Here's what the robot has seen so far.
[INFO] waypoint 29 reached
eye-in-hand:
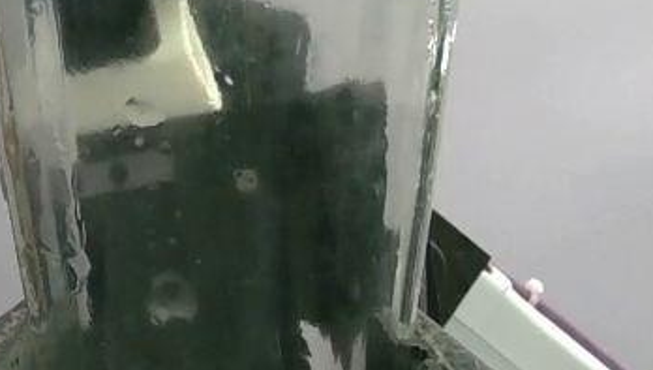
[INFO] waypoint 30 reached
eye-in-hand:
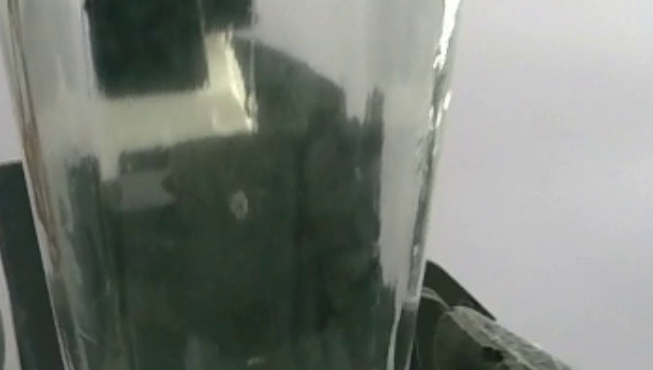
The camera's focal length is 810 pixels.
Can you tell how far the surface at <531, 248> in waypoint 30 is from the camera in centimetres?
75.8 cm
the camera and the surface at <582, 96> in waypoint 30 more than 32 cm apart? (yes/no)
yes
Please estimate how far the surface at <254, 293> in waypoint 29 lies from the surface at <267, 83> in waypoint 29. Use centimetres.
2.7 cm
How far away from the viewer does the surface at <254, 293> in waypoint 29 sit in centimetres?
10.1 cm
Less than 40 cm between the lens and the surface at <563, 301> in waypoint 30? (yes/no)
no
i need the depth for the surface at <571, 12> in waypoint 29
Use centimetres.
74.6 cm
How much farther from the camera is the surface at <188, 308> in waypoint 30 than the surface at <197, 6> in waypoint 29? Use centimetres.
2.5 cm
